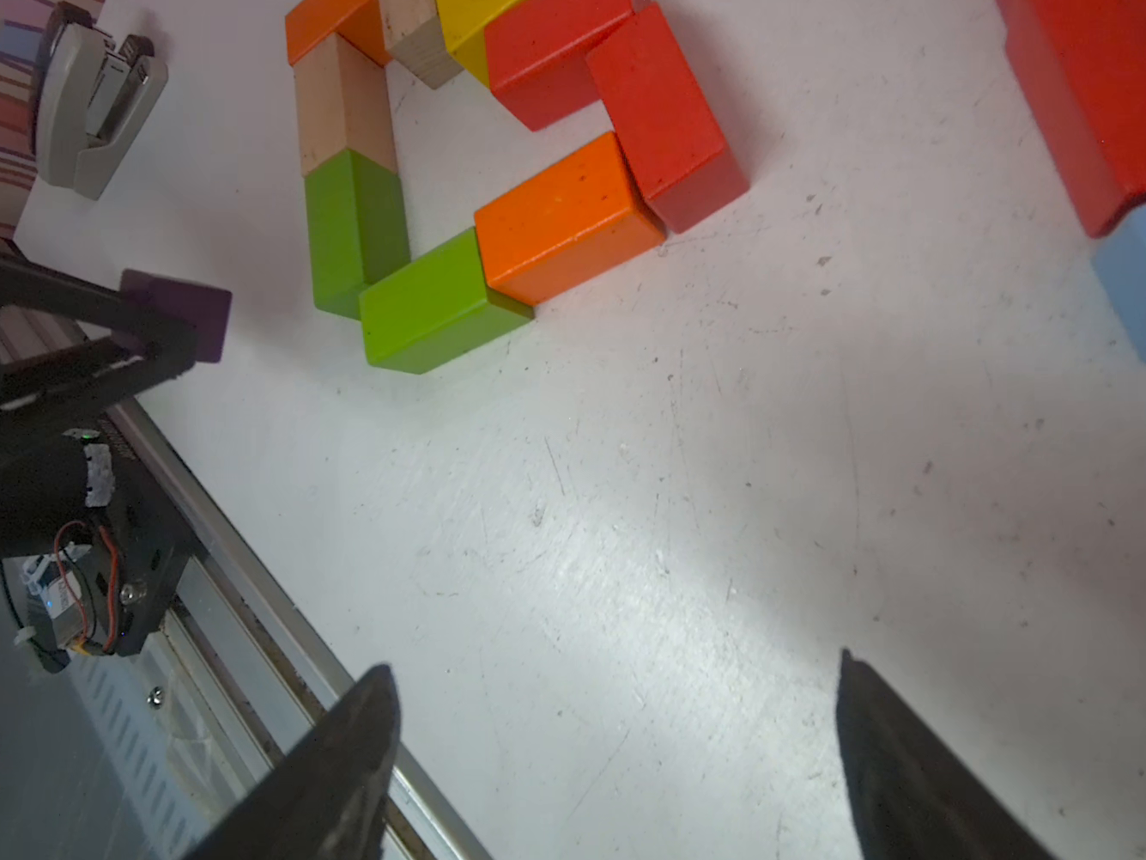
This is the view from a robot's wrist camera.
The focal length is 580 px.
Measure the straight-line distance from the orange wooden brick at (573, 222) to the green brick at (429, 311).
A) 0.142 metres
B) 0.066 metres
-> B)
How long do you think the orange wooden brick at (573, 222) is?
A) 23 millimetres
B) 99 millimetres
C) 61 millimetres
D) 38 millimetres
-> C)
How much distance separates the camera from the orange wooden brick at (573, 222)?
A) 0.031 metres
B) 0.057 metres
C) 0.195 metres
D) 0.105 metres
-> C)
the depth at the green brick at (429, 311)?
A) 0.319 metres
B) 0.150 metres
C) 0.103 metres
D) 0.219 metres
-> D)
